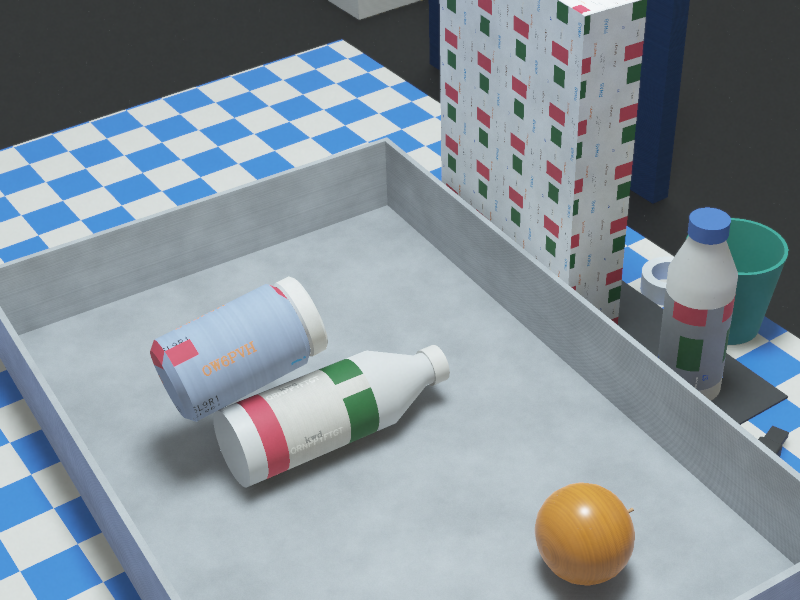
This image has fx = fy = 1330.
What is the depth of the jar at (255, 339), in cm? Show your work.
Actual size ≈ 12.3 cm
Edges: (164, 385), (316, 309)
Apparent size = sqrt((316 - 164)^2 + (385 - 309)^2) = 170 px
Depth = focal length * actual size / apparent size = 1330 * 12.3 / 170 = 96.2 cm
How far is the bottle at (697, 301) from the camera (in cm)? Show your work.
Actual size ≈ 5.0 cm
Edges: (665, 297), (732, 307)
Apparent size = sqrt((732 - 665)^2 + (307 - 297)^2) = 68 px
Depth = focal length * actual size / apparent size = 1330 * 5.0 / 68 = 97.8 cm
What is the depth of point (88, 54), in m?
3.027
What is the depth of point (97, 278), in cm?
116.2
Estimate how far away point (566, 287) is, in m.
1.062
